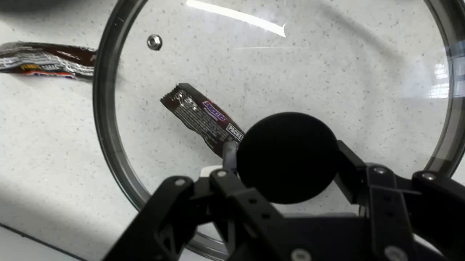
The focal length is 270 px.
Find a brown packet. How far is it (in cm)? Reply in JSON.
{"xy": [204, 118], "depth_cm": 28.0}
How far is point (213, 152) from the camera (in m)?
0.29
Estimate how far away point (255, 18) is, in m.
0.27
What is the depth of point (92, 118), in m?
0.31
